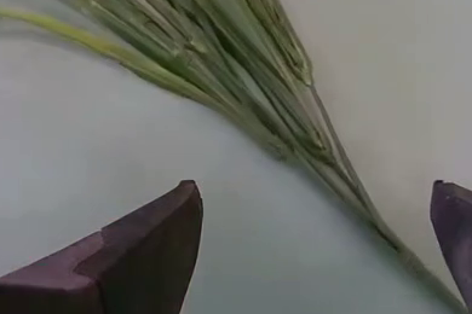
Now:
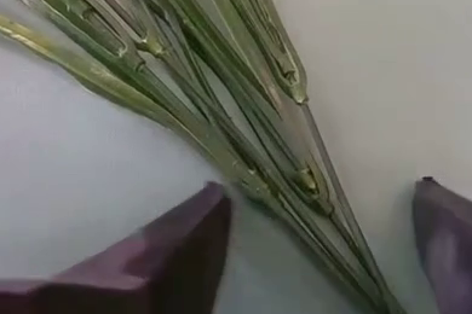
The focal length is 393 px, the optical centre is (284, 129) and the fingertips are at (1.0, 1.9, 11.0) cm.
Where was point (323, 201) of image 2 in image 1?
[328, 155]
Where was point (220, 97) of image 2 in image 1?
[246, 82]
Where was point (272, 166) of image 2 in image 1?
[288, 131]
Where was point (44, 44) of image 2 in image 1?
[105, 46]
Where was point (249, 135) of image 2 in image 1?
[270, 110]
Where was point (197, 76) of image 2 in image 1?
[228, 67]
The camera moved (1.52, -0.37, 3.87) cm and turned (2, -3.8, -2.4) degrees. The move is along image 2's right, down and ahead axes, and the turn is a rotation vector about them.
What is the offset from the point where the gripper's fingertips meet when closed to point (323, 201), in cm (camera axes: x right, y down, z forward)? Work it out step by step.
In image 1: (328, 155)
Lens distortion: small
Without the rotation = (328, 155) rotated by (-2, 3.8, 2.4) degrees = (353, 172)
Disparity in x = 353 - 323 = 30 px
Pixels from centre = 353 - 284 = 69 px
Depth = (focal length * move right - pixels from centre * move ahead) / disparity = (393 * 1.52 - 69 * 3.87) / 30 = (597.36 - 267.03) / 30 = 330.33 / 30 = 11.0 cm
Right of the camera = (x - centre x) * depth / focal length = (323 - 284) * 11.0 / 393 = 1.1 cm
Down from the camera = (y - centre y) * depth / focal length = (201 - 129) * 11.0 / 393 = 2.0 cm
Offset = (right, down, depth) - fingertips = (1.1, 2.0, 11.0) - (1.0, 1.9, 11.0) = (0.1, 0.1, 0.0) cm
Is that point where the fingertips would close? yes
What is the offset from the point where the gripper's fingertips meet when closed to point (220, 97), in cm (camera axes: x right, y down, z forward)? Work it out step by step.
In image 1: (246, 82)
Lens distortion: small
Without the rotation = (246, 82) rotated by (-2, 3.8, 2.4) degrees = (274, 95)
Disparity in x = 274 - 220 = 54 px
Pixels from centre = 274 - 284 = -10 px
Depth = (focal length * move right - pixels from centre * move ahead) / disparity = (393 * 1.52 - (-10) * 3.87) / 54 = (597.36 - (-38.7)) / 54 = 636.06 / 54 = 11.8 cm
Right of the camera = (x - centre x) * depth / focal length = (220 - 284) * 11.8 / 393 = -1.9 cm
Down from the camera = (y - centre y) * depth / focal length = (97 - 129) * 11.8 / 393 = -1.0 cm
Offset = (right, down, depth) - fingertips = (-1.9, -1.0, 11.8) - (1.0, 1.9, 11.0) = (-2.9, -2.9, 0.8) cm
Is that point where the fingertips would close? no
